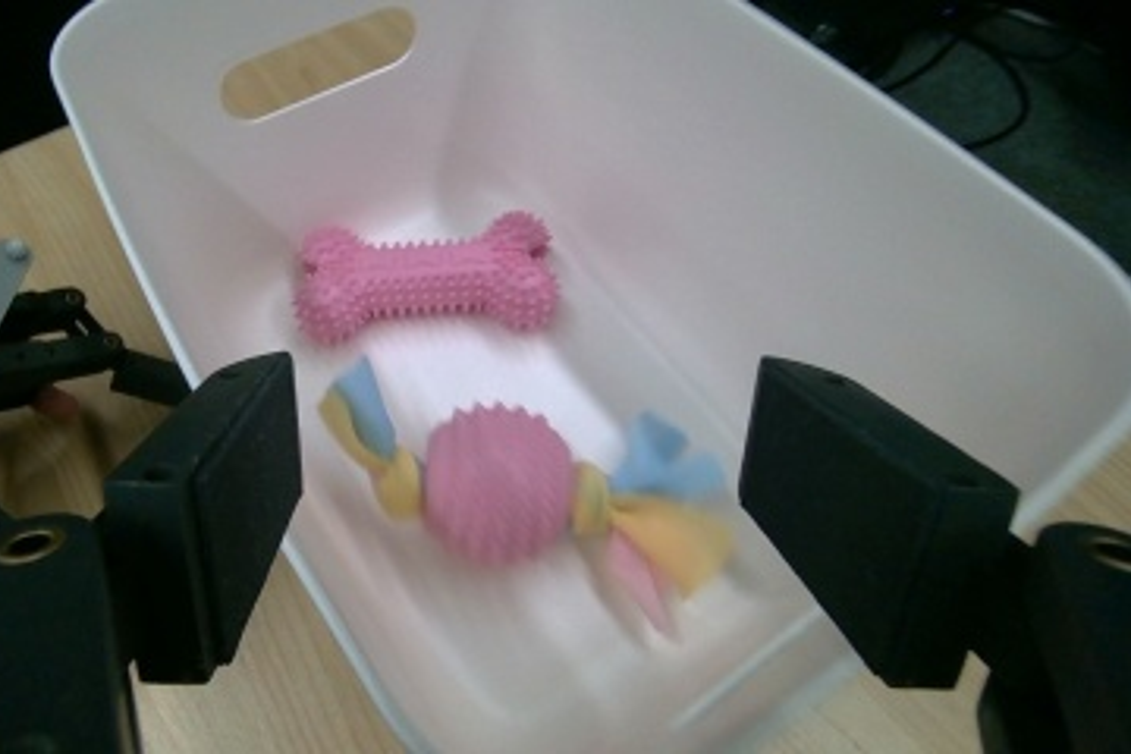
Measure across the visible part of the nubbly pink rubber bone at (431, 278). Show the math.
True span: about 11.4 cm
Endpoints: (292, 289), (552, 269)
Span in the image = sqrt((552 - 292)^2 + (289 - 269)^2) = 261 px
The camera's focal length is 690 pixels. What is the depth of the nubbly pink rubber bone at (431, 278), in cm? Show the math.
Depth = focal length * true span / span in the image = 690 * 11.4 / 261 = 30.1 cm
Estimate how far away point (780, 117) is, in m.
0.206
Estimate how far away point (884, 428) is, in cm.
7.9
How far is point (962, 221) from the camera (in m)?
0.173
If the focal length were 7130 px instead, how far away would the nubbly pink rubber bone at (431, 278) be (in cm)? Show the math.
Depth = focal length * true span / span in the image = 7130 * 11.4 / 261 = 311.4 cm
